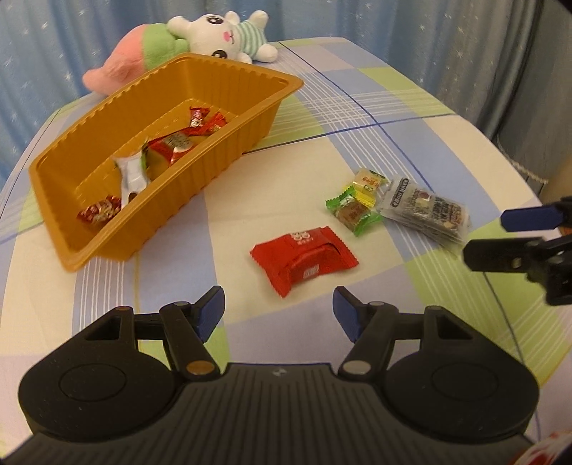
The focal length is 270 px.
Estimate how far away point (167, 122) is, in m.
0.322
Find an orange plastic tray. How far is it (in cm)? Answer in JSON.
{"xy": [74, 173], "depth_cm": 26.0}
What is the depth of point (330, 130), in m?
0.299
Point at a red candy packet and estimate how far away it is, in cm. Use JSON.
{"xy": [296, 257], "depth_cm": 17.9}
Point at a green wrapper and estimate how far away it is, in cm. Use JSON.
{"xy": [346, 209], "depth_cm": 21.7}
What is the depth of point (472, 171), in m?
0.253
